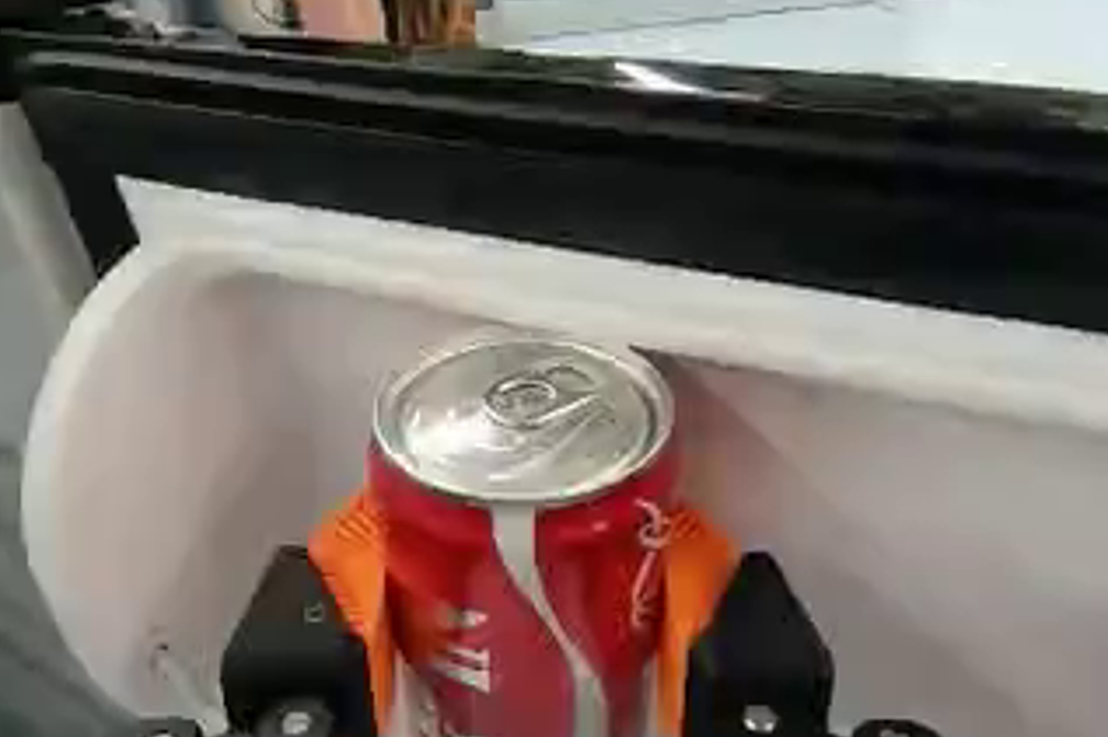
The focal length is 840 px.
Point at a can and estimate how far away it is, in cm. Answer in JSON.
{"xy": [519, 679], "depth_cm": 14.2}
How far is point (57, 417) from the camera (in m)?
0.18
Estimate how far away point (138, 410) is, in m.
0.20
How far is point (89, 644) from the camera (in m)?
0.21
